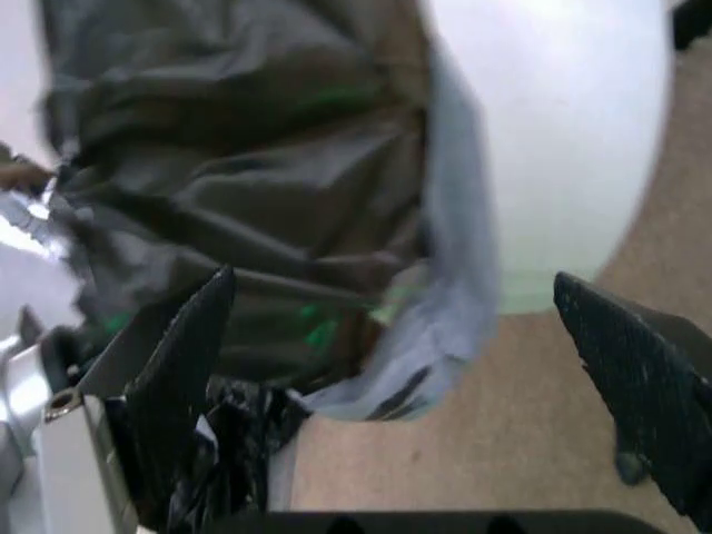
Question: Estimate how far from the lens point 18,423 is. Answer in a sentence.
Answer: Seen from the camera, point 18,423 lies at a depth of 0.235 metres.

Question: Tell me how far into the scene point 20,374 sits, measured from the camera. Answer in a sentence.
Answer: The camera's distance to point 20,374 comes out to 0.238 metres.

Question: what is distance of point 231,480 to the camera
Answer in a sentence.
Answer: Seen from the camera, point 231,480 lies at a depth of 0.872 metres.

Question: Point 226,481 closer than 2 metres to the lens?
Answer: Yes.

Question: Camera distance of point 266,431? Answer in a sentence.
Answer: From where the picture was taken, point 266,431 is about 0.900 metres away.

